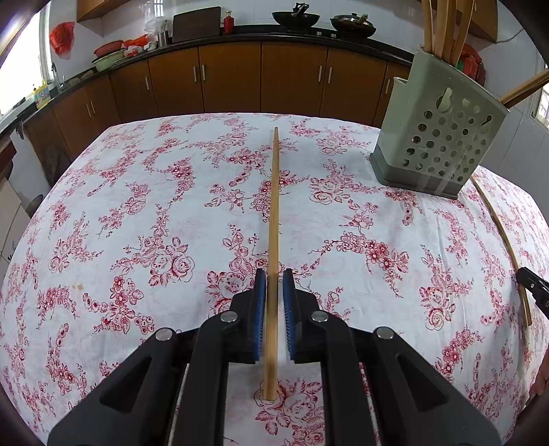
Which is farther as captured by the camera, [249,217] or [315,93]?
[315,93]

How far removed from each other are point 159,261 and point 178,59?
1375 millimetres

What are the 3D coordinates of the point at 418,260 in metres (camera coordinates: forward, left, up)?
(0.138, -0.115, -0.030)

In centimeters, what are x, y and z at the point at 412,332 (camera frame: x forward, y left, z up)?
(10.3, -9.1, -7.2)

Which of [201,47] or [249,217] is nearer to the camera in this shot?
[249,217]

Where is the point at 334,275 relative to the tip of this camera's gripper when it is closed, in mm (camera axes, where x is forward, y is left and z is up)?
(1, -40, 0)

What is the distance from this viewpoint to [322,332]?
0.07 metres

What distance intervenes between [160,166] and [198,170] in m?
0.05

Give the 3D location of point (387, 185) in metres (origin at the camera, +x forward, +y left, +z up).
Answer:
(0.195, -0.118, 0.039)

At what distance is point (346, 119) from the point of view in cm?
119.9

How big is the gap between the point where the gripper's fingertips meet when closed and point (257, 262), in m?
0.01

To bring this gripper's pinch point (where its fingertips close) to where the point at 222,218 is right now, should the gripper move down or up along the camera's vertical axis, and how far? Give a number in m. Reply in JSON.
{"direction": "up", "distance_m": 0.038}

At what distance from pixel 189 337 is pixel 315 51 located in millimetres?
1317

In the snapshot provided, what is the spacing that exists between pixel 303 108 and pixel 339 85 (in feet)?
0.90

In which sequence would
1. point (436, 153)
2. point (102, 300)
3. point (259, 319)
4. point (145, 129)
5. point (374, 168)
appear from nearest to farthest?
point (259, 319) < point (102, 300) < point (436, 153) < point (374, 168) < point (145, 129)

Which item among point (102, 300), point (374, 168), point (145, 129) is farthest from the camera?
point (145, 129)

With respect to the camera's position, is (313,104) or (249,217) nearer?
(249,217)

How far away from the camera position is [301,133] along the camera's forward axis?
24.4 centimetres

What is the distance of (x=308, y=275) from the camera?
0.430ft

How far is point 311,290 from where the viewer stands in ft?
0.41

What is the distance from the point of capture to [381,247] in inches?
5.76

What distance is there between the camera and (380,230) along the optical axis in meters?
0.16

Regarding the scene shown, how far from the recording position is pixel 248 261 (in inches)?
5.36

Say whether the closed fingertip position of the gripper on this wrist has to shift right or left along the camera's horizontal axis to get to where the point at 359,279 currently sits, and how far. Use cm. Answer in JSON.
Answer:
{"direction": "right", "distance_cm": 5.7}

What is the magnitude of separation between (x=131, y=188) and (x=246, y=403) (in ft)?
0.68

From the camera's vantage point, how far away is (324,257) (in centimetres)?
14.0

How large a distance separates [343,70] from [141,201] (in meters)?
1.28
